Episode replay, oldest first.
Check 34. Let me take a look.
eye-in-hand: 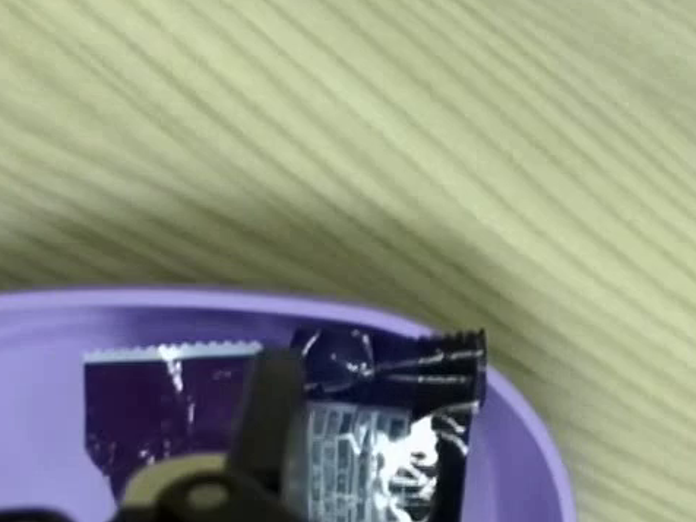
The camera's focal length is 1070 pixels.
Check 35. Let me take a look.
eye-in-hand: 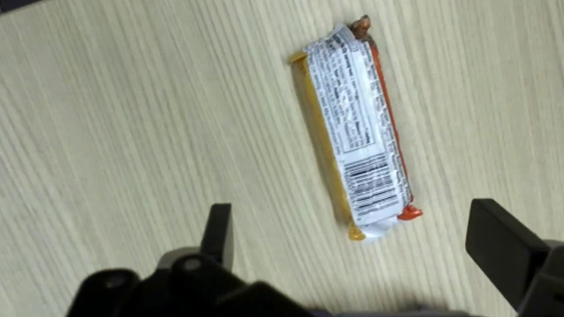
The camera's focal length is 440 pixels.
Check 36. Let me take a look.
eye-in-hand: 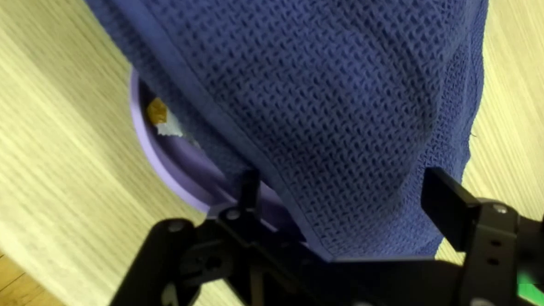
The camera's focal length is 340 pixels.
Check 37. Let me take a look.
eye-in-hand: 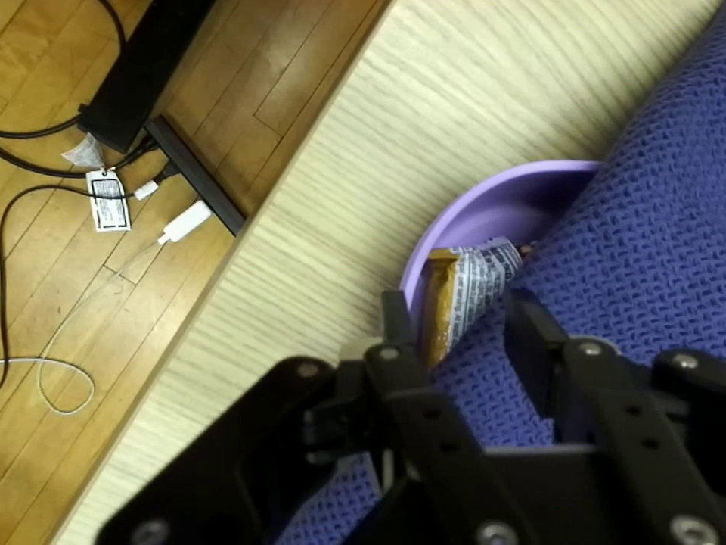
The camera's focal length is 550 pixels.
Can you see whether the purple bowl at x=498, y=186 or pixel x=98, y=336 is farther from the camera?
pixel x=98, y=336
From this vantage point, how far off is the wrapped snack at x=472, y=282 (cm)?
20.3cm
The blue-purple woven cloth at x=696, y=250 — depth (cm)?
19.3cm
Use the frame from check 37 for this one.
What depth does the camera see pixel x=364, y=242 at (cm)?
21.7cm
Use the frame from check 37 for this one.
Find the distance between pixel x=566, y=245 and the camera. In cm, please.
18.4cm
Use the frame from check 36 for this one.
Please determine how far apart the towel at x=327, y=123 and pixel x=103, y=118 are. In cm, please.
10.7cm
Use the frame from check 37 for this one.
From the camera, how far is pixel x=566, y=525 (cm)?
7.9cm
